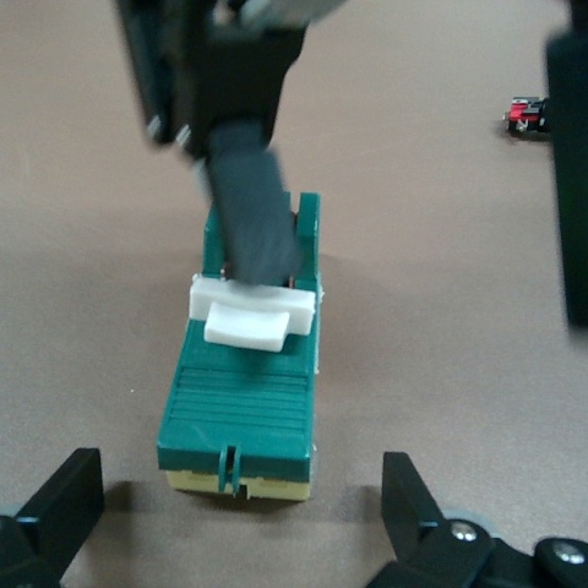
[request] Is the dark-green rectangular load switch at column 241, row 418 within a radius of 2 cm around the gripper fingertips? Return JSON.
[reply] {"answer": false}
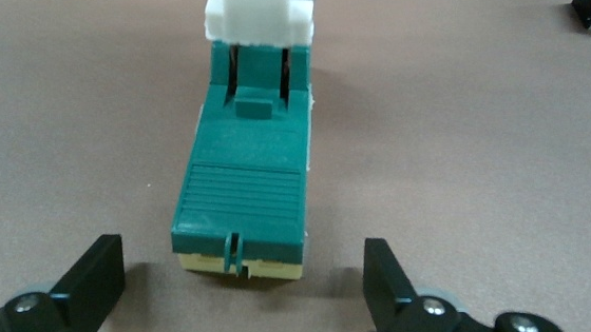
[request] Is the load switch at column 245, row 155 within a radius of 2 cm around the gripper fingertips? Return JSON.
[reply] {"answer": false}
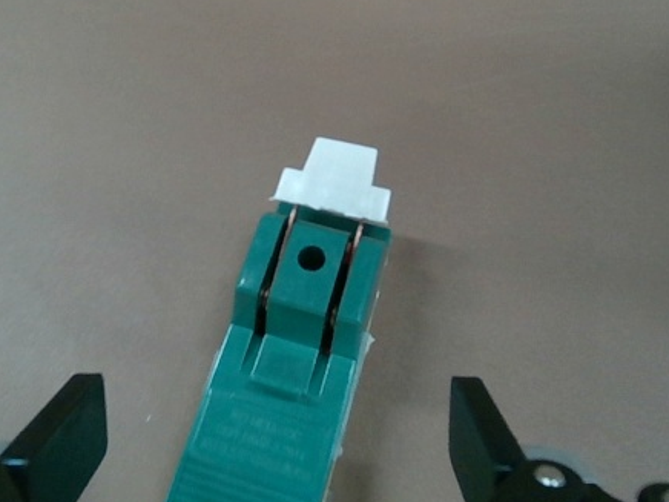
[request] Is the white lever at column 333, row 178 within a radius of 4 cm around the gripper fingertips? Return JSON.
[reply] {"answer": false}
